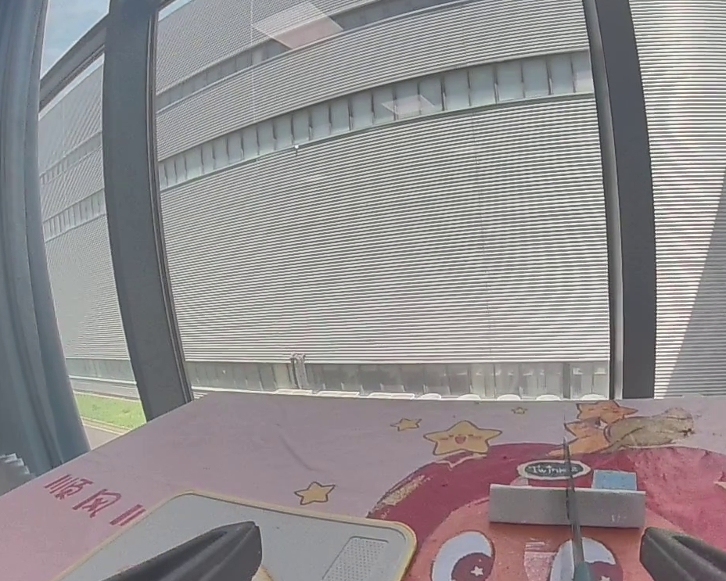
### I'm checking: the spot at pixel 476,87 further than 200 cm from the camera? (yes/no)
no

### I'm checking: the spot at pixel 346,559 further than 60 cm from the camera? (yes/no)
no

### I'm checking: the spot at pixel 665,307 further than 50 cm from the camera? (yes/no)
yes

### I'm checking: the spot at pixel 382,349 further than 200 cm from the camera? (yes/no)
no

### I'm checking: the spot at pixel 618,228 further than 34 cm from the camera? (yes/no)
yes

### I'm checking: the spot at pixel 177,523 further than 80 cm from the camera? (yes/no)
no

